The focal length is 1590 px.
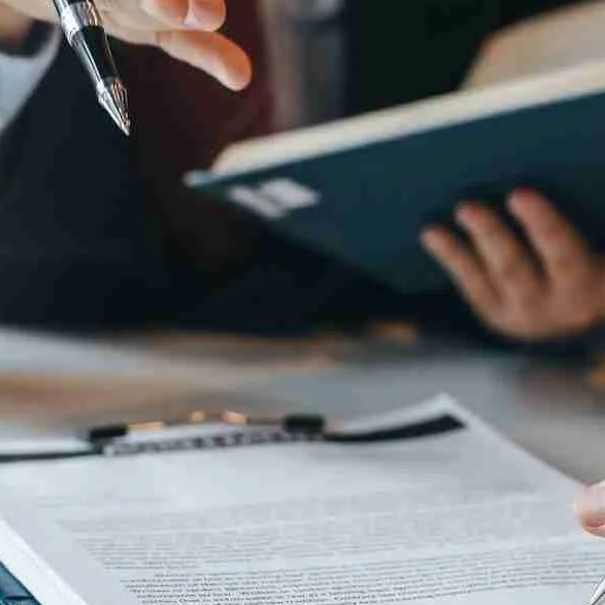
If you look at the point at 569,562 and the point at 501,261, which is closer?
the point at 569,562

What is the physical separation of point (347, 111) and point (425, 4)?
0.15 m

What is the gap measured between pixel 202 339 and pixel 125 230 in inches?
4.5

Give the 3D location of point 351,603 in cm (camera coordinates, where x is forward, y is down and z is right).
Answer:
(62, 12, 2)

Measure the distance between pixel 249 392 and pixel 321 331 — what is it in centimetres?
25

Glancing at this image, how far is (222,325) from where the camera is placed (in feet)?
4.50

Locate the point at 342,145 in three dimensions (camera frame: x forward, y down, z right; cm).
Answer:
(95, -9, 2)

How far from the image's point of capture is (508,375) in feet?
3.97

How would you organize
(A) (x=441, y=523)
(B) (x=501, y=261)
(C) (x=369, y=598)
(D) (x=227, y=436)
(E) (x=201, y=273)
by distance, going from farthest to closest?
(E) (x=201, y=273) > (B) (x=501, y=261) > (D) (x=227, y=436) > (A) (x=441, y=523) > (C) (x=369, y=598)

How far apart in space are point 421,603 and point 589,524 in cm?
7

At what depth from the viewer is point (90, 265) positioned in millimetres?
1308

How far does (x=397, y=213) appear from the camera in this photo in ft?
3.67

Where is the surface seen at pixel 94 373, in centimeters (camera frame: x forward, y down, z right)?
(119, 5, -15)

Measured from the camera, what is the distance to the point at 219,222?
135 cm

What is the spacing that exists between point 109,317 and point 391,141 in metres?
0.48

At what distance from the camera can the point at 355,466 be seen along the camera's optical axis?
0.85 meters

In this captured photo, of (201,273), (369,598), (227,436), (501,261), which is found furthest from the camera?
(201,273)

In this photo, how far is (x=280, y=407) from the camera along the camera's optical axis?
1.09 m

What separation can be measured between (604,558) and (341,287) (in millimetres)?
720

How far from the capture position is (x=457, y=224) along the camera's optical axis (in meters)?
1.16

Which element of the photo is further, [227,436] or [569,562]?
[227,436]

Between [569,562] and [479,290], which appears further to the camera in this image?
[479,290]

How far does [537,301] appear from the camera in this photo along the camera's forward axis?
121 cm
